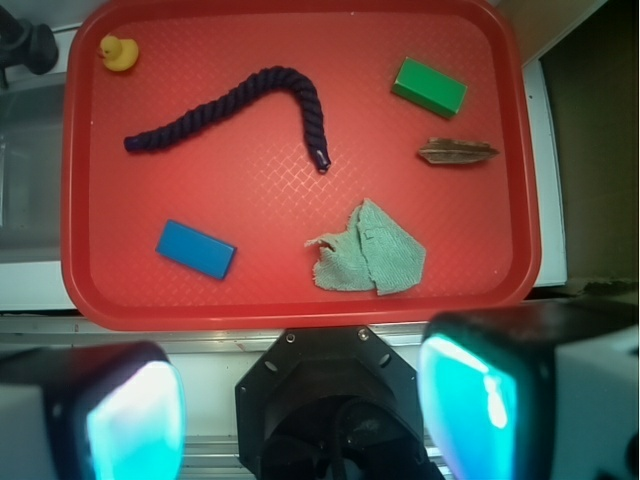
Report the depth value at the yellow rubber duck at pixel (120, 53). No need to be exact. about 28 centimetres
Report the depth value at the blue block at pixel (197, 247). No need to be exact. about 27 centimetres
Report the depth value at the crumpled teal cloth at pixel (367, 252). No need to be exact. about 28 centimetres
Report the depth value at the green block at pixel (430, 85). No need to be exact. about 28 centimetres
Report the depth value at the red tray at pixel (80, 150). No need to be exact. about 28 centimetres
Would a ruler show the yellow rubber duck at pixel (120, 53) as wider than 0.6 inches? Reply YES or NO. YES
